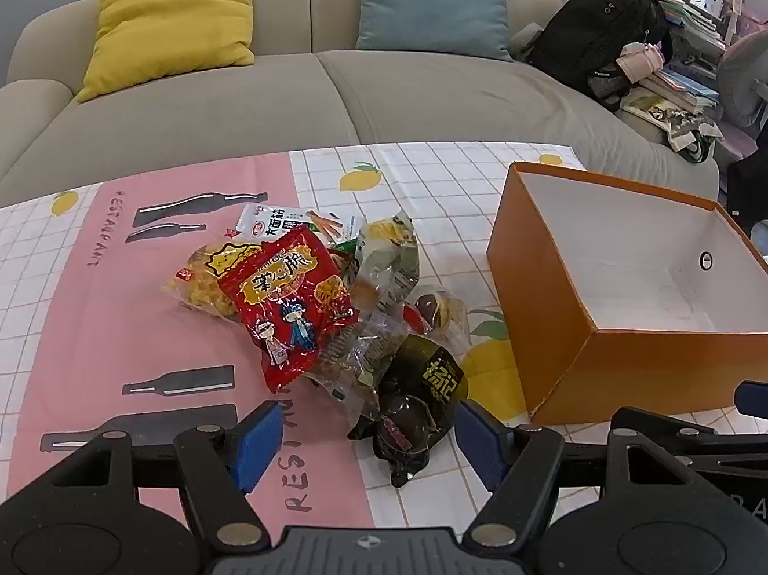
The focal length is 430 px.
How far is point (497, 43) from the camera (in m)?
1.035
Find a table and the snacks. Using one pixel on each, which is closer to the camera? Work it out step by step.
Table: pixel (423, 190), depth ≈ 54.5 cm
Snacks: pixel (307, 312), depth ≈ 30.2 cm
Comparison: 30.2 < 54.5
Closer: snacks
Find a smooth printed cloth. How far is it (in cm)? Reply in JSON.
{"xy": [76, 323], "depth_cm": 36.0}
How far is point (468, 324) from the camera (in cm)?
38.6
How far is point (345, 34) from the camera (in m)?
1.079
